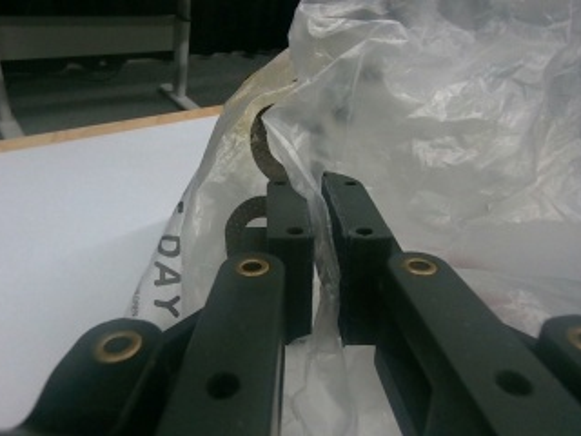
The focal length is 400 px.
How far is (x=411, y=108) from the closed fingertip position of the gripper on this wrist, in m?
0.076

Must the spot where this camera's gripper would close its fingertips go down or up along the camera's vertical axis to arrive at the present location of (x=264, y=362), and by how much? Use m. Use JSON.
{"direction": "down", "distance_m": 0.018}

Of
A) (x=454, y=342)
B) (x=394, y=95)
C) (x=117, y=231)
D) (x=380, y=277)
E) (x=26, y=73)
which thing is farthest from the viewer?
(x=26, y=73)

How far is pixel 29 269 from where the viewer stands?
26.1 cm

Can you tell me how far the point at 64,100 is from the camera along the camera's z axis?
5.535 ft

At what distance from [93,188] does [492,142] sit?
0.311 meters

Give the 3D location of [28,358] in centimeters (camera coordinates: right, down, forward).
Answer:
(-14.7, 7.9, 21.7)

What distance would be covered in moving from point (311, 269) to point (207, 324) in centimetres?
3.0

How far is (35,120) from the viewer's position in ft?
4.988

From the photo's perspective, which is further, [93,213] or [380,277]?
[93,213]

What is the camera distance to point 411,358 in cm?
6.7

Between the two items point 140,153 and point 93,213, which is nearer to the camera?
point 93,213

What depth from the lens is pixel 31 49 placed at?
149.4 cm

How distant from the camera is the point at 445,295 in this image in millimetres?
67

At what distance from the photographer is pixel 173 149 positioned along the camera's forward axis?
0.418 m

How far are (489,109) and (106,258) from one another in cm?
25.9

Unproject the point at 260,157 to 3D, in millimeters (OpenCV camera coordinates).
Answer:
(-10, -20, 127)

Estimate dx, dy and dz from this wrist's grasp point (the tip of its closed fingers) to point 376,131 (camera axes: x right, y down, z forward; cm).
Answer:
(2.6, -3.6, 4.4)

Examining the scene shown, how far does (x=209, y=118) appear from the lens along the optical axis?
0.490 m

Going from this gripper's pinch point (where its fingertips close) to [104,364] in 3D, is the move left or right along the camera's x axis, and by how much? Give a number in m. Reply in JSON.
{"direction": "left", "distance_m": 0.035}

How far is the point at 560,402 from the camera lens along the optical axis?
0.154ft

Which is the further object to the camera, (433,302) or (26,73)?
(26,73)

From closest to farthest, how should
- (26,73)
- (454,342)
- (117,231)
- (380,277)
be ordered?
(454,342), (380,277), (117,231), (26,73)

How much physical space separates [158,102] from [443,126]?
191.5cm

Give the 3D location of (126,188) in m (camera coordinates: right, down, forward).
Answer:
(-0.147, -0.027, 0.350)

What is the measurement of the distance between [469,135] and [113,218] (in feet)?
0.880

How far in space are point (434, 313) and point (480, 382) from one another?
0.046 ft
